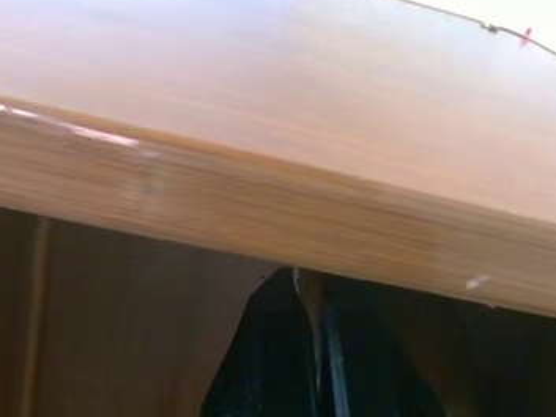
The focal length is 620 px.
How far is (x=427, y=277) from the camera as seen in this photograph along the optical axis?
3.10 inches

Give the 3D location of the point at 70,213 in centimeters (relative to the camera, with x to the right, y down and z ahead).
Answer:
(-2.5, 0.1, 7.4)

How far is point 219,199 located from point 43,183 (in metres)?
0.021

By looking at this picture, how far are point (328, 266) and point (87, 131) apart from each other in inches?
1.27

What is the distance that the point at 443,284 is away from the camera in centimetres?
8.0

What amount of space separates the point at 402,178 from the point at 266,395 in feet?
0.099

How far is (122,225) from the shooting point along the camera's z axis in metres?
0.074

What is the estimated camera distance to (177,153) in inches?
2.75

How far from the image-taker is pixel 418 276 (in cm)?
7.9

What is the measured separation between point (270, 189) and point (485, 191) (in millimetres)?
26

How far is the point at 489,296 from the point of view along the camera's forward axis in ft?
0.270

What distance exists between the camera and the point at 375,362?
7.9 centimetres

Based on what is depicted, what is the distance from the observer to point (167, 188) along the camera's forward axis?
73 mm

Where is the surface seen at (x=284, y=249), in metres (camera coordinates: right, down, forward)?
(0.001, 0.005, 0.075)

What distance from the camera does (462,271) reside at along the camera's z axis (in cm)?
7.9

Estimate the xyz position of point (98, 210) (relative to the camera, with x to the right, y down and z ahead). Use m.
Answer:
(-0.021, 0.000, 0.073)
